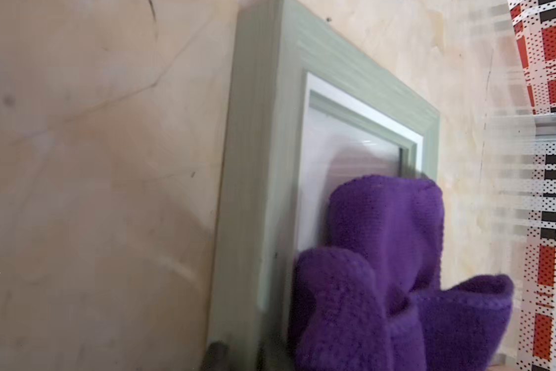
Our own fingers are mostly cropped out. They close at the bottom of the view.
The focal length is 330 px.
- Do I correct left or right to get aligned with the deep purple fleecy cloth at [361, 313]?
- It's right for the deep purple fleecy cloth at [361, 313].
